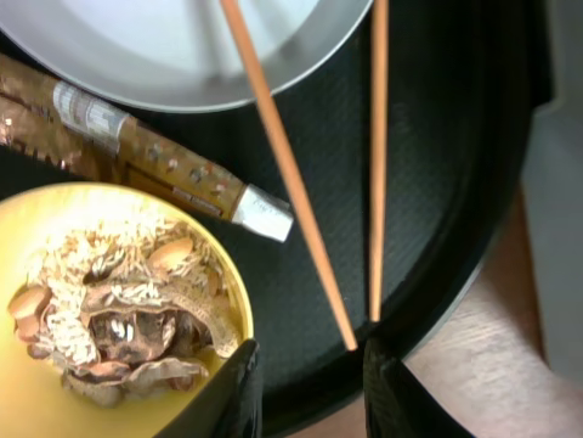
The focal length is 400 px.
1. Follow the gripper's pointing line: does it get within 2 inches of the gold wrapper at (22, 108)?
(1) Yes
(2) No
2
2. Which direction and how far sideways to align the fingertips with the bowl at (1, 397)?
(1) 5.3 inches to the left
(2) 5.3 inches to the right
1
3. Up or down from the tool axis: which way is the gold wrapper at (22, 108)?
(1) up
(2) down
1
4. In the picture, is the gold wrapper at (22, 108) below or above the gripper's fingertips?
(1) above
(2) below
1
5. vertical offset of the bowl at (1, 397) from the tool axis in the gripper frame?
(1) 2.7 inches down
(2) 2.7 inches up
1
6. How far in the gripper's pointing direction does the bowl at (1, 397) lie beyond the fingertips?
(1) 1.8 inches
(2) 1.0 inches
1
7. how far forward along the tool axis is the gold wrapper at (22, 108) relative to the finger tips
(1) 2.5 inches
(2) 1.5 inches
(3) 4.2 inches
3
